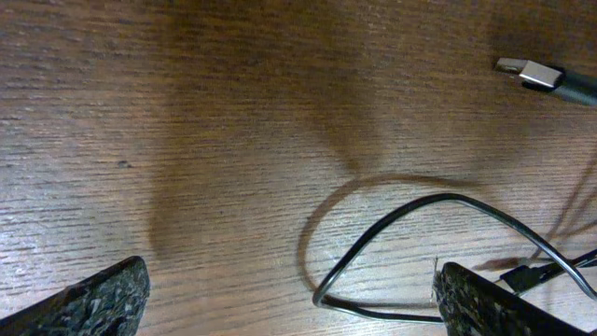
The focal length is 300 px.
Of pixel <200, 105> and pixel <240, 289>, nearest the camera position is pixel <200, 105>.
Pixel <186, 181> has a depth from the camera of 4 inches.
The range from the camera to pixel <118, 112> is 3 inches.
